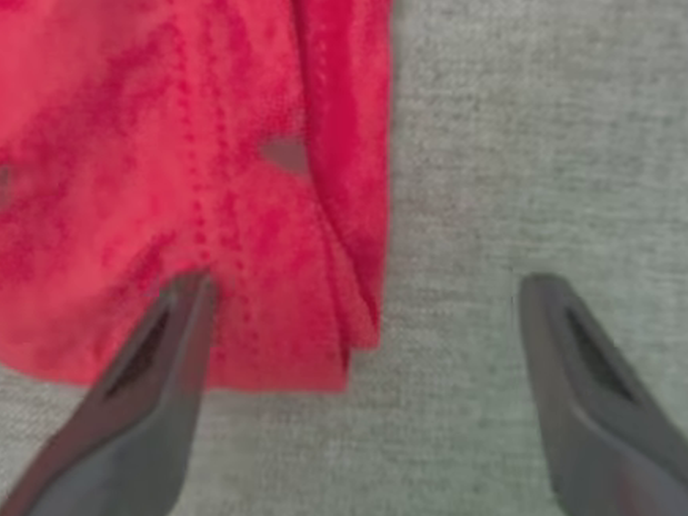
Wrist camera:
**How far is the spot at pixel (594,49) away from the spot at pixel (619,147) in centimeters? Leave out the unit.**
1.6

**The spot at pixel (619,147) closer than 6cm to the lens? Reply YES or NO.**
NO

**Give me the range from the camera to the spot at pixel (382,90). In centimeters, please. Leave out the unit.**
12.1

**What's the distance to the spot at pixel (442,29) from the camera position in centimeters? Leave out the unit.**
12.3

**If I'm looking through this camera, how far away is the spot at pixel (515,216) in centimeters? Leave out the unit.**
12.5

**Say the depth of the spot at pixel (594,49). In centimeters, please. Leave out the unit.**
12.3

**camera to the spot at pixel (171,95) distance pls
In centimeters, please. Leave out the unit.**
11.7

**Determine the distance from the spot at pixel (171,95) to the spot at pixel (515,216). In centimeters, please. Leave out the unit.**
5.7

